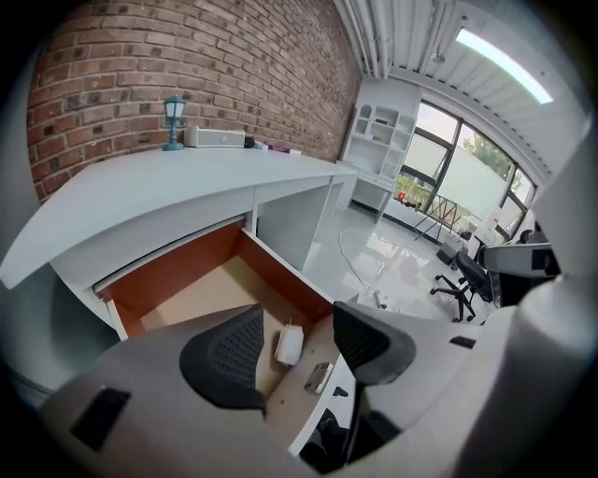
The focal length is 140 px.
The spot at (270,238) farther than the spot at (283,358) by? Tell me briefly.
By about 2.8 ft.

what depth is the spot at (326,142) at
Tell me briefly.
That's 5.6 ft.

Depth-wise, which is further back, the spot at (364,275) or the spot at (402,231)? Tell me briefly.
That would be the spot at (402,231).

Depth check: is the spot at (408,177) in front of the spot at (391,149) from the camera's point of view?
no

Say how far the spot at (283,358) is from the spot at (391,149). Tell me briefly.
Just about 9.5 ft.

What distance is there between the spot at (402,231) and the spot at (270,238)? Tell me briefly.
Roughly 8.2 ft.

